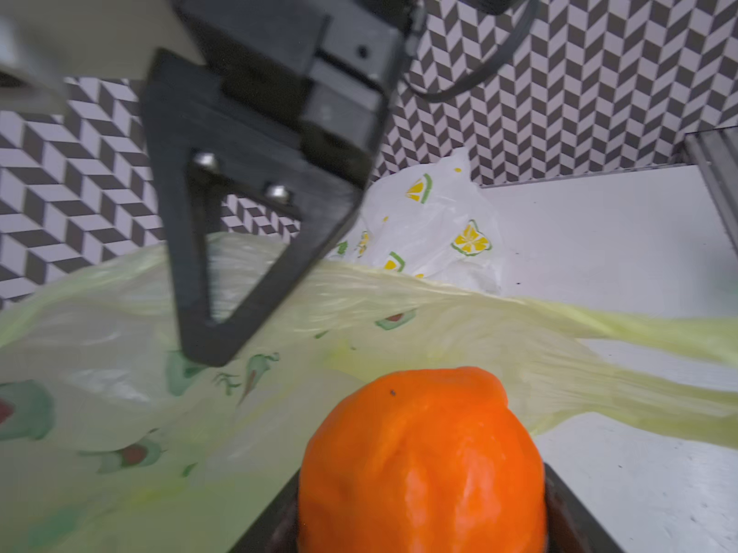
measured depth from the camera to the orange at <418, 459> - 6.3cm.
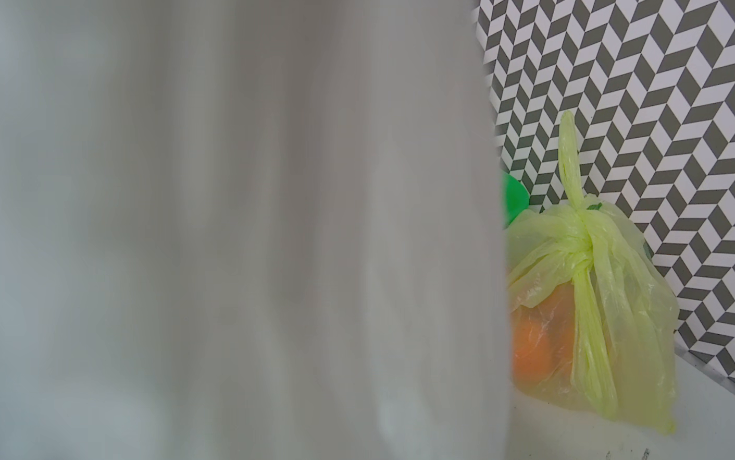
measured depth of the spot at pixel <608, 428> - 38.0cm.
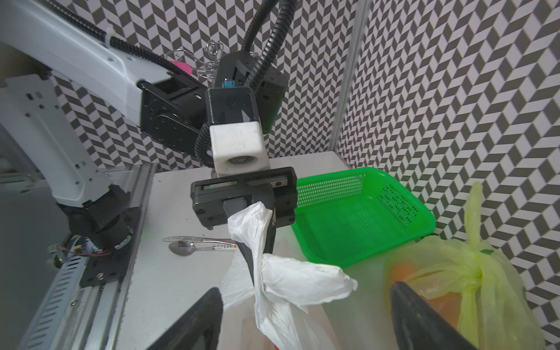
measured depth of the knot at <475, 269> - 30.4cm.
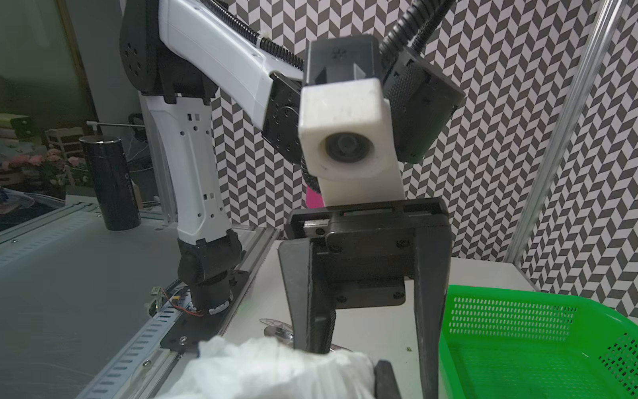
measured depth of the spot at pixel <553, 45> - 57.3cm.
